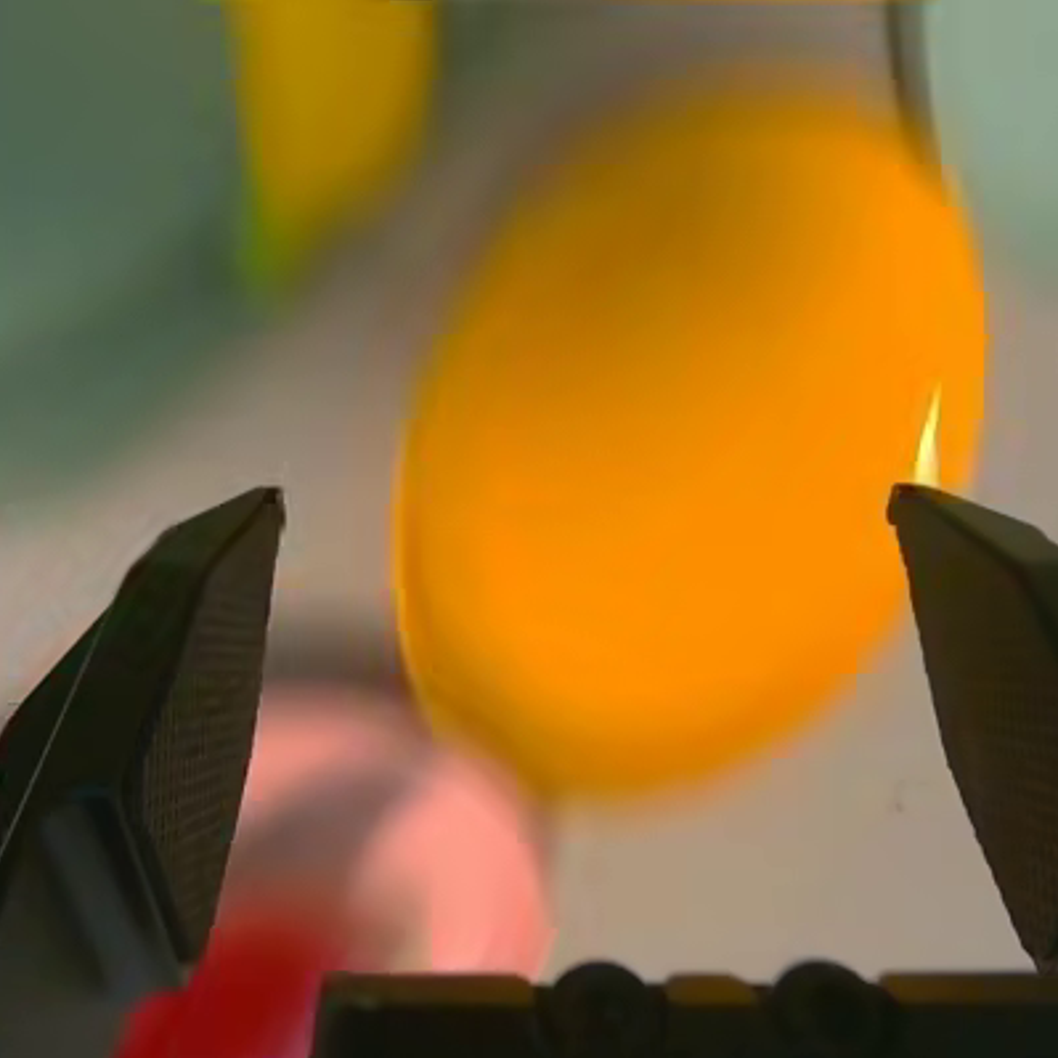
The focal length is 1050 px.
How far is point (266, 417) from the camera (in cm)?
22.9
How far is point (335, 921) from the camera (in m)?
0.27
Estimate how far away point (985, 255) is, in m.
0.31
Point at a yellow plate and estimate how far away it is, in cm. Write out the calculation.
Pixel: (714, 340)
Edge pixels: (521, 773), (856, 102)
Apparent size = √((856 − 521)² + (773 − 102)²) = 750 px
Physical size ≈ 20.1 cm
Distance = focal length × physical size / apparent size = 1050 × 20.1 / 750 = 28.1 cm
